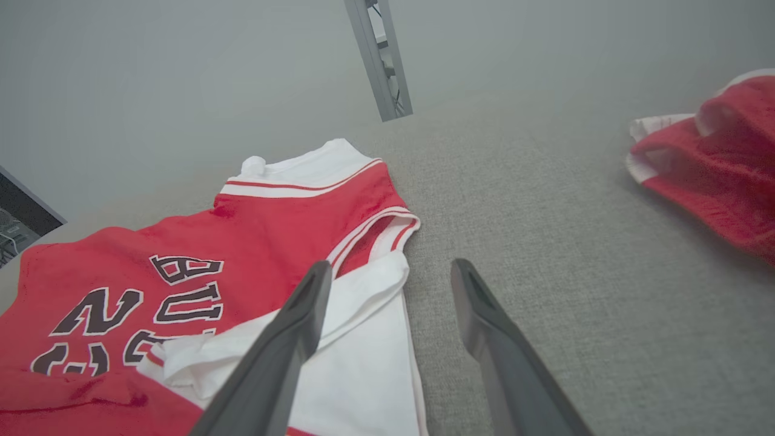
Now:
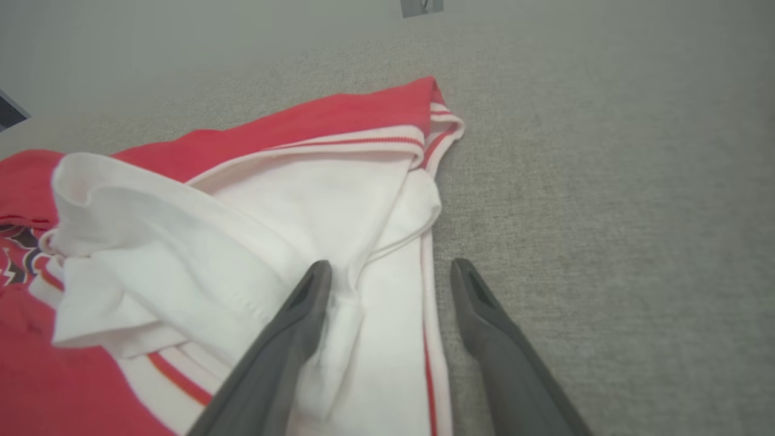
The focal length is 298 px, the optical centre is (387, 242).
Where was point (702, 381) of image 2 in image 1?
[556, 337]
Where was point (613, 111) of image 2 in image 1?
[509, 188]
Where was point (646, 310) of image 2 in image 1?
[524, 303]
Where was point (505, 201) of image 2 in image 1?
[444, 251]
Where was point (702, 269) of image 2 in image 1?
[555, 276]
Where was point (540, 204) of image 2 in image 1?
[465, 251]
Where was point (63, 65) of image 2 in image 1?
[93, 173]
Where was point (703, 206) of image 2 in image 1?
[558, 240]
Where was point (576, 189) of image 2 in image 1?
[485, 239]
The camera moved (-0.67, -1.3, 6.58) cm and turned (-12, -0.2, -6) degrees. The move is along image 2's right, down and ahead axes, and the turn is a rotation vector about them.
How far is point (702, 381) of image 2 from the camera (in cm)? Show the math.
Match in image 1: (556, 337)
Lens distortion: too large to triangulate
Estimated depth ≈ 6.9 cm
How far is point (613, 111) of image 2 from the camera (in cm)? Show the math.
Match in image 1: (509, 188)
Lens distortion: small
With the camera's turn undone = (509, 188) rotated by (12, 0.2, 6) degrees = (526, 134)
Parallax in x = 526 − 613 = -87 px
Pixels from centre = 526 − 387 = 139 px
Depth = (focal length × move right − pixels from centre × move ahead) / parallax = (298 × (-0.67) − 139 × 6.58) / (-87) = (-199.66 − 914.62) / (-87) = -1114.28 / (-87) = 12.8 cm
